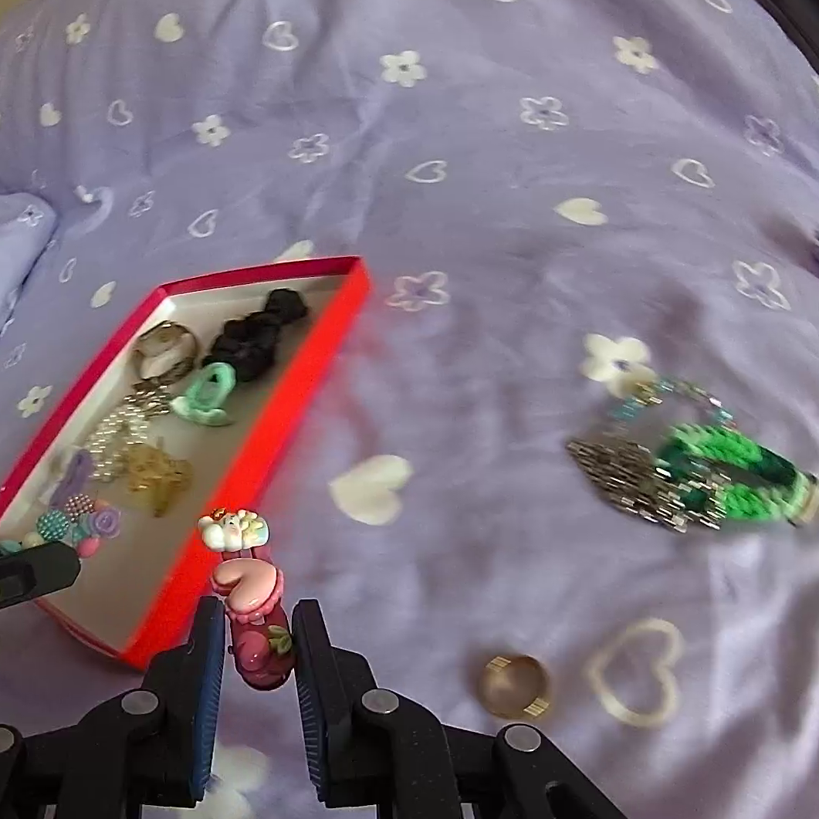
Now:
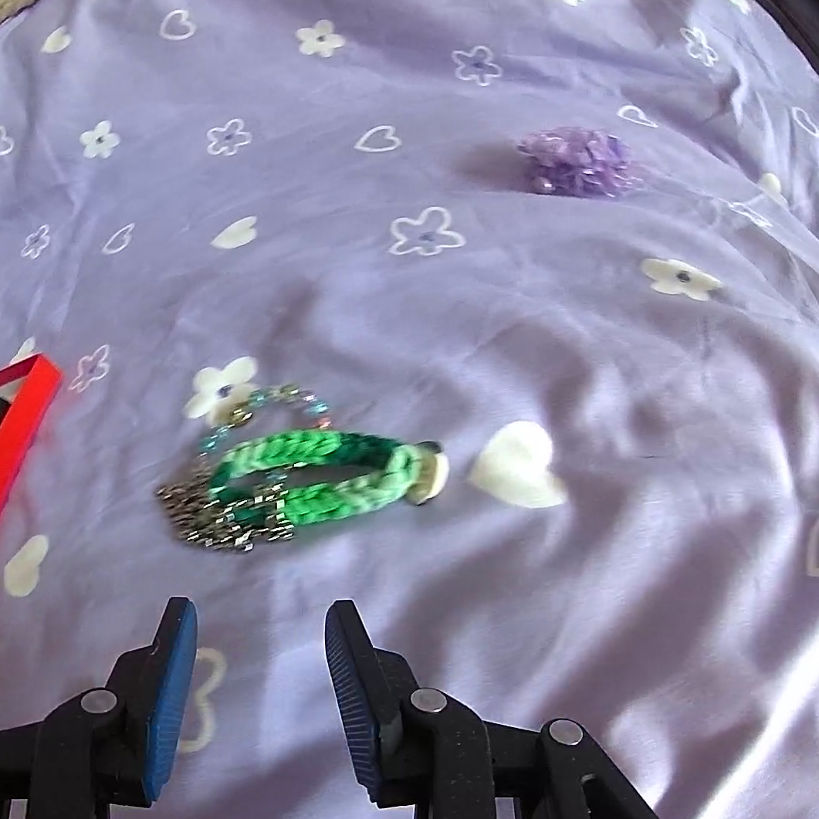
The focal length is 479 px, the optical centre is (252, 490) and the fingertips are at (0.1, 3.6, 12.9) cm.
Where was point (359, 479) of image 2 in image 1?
[774, 490]
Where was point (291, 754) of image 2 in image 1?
[732, 728]
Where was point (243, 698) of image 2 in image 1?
[695, 673]
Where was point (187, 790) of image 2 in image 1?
[649, 764]
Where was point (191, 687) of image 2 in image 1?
[637, 658]
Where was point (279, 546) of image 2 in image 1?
[708, 532]
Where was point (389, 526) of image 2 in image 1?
[780, 537]
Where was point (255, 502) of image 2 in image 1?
[699, 486]
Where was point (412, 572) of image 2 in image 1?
[794, 581]
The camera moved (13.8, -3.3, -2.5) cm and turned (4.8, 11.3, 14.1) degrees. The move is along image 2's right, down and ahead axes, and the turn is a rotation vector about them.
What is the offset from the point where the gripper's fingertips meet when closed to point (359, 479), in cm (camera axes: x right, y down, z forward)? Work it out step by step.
Same point in image 1: (774, 490)
Lens distortion: too large to triangulate
Depth by eye ≈ 16.1 cm
Right of the camera = (x - centre x) · depth / focal length = (359 - 252) · 16.1 / 479 = 3.6 cm
Down from the camera = (y - centre y) · depth / focal length = (479 - 490) · 16.1 / 479 = -0.4 cm
From the fingertips = (right, down, depth) - fingertips = (3.6, -0.4, 16.1) - (0.1, 3.6, 12.9) = (3.5, -4.0, 3.2) cm
Is that point where the fingertips would close? no
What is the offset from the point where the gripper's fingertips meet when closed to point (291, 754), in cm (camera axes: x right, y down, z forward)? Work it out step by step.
Same point in image 1: (732, 728)
Lens distortion: too large to triangulate
Depth by eye ≈ 12.6 cm
Right of the camera ≈ 1.2 cm
Down from the camera ≈ 7.8 cm
From the fingertips = (right, down, depth) - fingertips = (1.2, 7.8, 12.6) - (0.1, 3.6, 12.9) = (1.1, 4.2, -0.3) cm
Is that point where the fingertips would close? no
